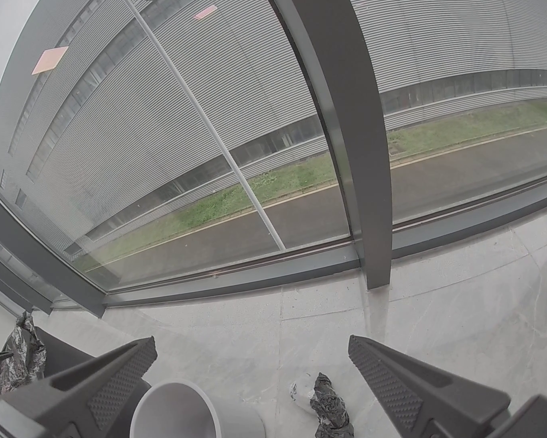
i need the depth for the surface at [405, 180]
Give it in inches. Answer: 20.3 inches
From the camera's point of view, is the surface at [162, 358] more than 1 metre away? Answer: no
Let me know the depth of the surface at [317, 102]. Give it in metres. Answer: 0.385 metres
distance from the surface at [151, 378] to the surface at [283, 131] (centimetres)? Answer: 90.6 centimetres
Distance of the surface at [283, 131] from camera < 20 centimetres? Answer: no
